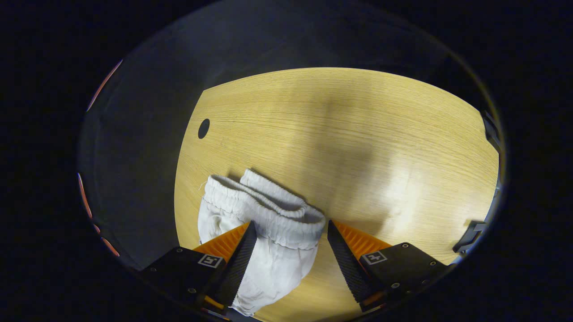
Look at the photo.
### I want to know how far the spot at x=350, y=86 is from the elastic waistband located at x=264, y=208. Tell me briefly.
The distance is about 0.206 m.

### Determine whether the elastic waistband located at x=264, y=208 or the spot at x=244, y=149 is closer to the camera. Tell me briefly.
Closer: the elastic waistband located at x=264, y=208

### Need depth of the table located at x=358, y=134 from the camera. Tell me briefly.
I'd say 0.145 m.

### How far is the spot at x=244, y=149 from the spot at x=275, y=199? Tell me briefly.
Best guess: 0.105 m.

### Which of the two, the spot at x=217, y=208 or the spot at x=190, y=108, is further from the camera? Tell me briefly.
Looks like the spot at x=190, y=108.

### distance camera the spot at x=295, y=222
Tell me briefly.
0.130 m or so.

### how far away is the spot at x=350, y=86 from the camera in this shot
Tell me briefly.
Around 0.154 m.

